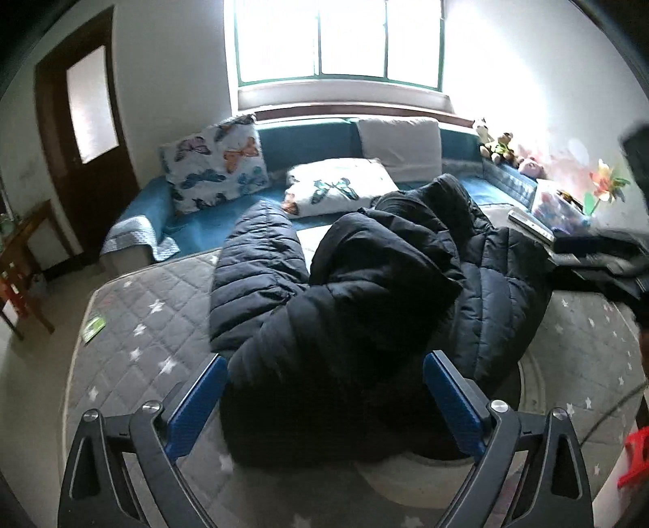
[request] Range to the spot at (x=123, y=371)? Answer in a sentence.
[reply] It's about 236 millimeters away.
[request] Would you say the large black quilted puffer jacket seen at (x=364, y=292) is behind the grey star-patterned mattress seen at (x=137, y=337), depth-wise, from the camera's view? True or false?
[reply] False
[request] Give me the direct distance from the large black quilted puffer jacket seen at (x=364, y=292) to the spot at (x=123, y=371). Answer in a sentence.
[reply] I get 328 millimeters.
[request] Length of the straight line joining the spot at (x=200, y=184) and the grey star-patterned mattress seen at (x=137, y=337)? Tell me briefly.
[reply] approx 1086 millimeters
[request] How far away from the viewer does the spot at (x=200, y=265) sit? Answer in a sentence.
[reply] The camera is 383 millimeters from the spot at (x=200, y=265).
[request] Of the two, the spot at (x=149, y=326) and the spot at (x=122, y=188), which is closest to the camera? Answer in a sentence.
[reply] The spot at (x=149, y=326) is nearer.
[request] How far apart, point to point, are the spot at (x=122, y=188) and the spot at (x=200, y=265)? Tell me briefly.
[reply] approx 1496 millimeters
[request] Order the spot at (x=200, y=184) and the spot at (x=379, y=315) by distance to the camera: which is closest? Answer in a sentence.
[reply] The spot at (x=379, y=315) is closer to the camera.
